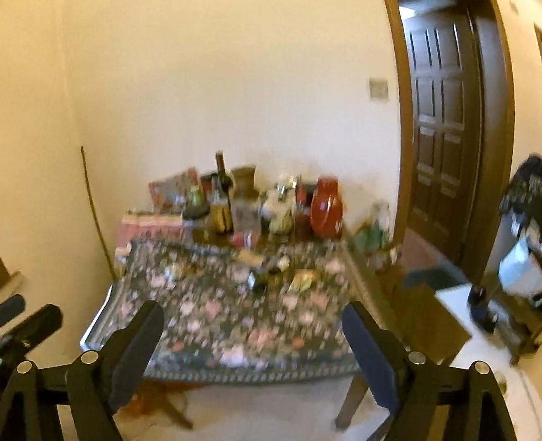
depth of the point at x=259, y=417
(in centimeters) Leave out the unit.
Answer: 86.5
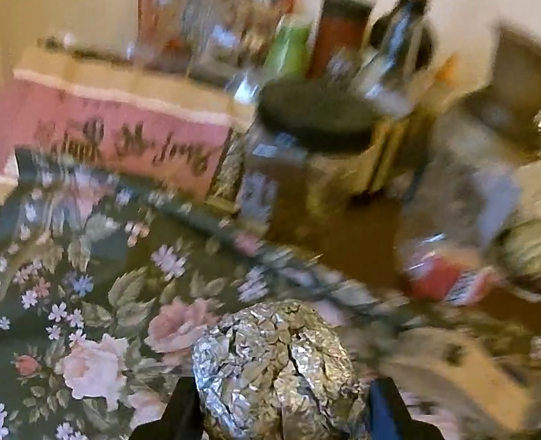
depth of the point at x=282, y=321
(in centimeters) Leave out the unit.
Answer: 11.7
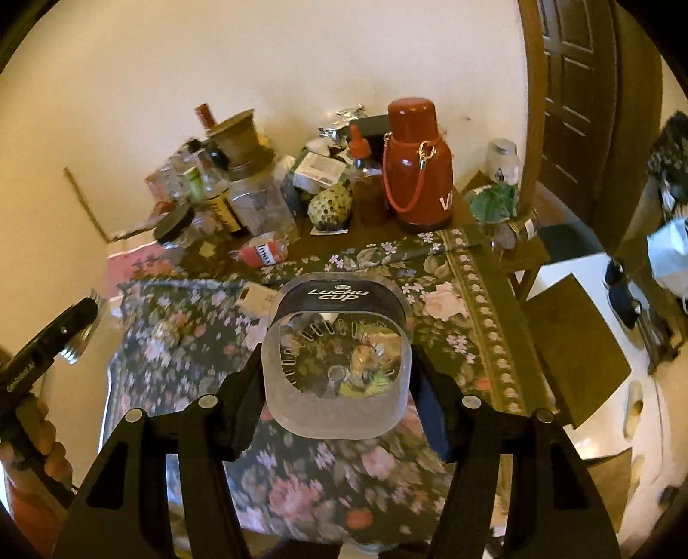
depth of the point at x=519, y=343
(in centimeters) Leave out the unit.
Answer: 25.2
